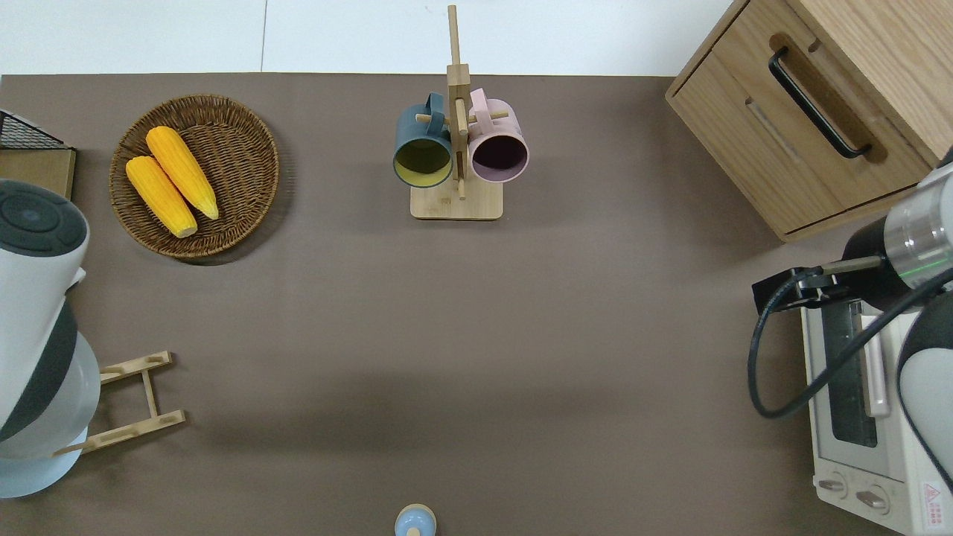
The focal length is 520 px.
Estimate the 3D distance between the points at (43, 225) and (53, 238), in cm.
1.1
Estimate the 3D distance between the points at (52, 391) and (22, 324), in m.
0.053
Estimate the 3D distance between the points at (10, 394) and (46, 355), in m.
0.031
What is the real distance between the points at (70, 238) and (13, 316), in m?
0.061
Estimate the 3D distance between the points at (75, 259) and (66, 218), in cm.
3.0
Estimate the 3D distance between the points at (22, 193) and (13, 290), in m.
0.070
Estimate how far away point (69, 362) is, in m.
0.373
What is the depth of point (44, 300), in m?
0.352
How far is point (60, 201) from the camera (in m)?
0.373
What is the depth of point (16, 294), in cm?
33.5
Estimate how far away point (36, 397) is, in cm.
34.5
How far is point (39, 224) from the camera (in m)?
0.349
